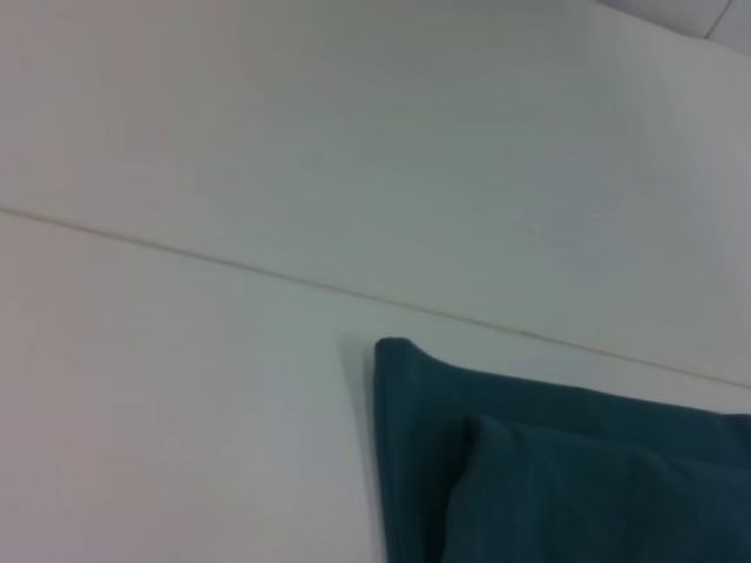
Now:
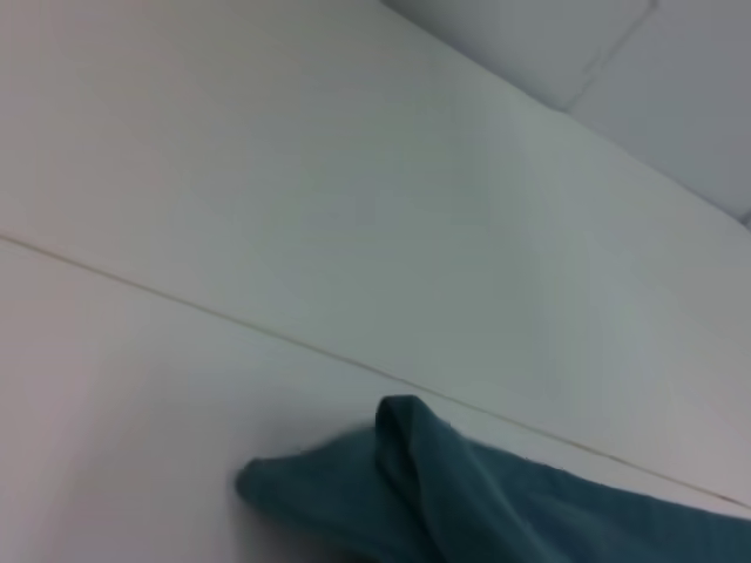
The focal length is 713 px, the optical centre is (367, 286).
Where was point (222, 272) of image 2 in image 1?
[357, 253]
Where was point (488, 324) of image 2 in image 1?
[654, 273]
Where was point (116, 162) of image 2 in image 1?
[241, 158]
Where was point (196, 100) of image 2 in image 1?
[310, 87]
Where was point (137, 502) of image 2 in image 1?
[303, 492]
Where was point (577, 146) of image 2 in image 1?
[726, 71]
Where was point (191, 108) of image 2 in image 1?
[306, 95]
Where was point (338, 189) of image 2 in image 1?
[466, 153]
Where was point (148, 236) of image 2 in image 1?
[280, 226]
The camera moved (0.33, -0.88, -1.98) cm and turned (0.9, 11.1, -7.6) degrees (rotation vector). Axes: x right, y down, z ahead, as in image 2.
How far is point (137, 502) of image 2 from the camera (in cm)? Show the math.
Same point in image 1: (303, 492)
Lens distortion: small
With the camera's turn undone = (303, 492) rotated by (-0.9, -11.1, 7.6) degrees = (130, 493)
Shift in y = 493 − 502 = -9 px, too small to triangulate
Depth ≈ 24.4 cm
